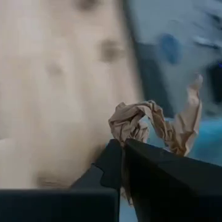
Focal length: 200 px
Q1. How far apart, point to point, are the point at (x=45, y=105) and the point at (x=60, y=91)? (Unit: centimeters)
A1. It's about 4.3 cm.

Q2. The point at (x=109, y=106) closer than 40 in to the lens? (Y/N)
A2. Y

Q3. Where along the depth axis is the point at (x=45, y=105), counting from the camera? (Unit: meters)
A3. 0.373 m or so.

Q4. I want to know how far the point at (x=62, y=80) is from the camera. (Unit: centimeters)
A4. The depth is 40.2 cm.

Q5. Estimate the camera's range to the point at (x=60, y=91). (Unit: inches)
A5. I'd say 15.6 in.

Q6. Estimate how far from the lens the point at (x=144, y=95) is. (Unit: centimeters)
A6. 53.5 cm from the camera.

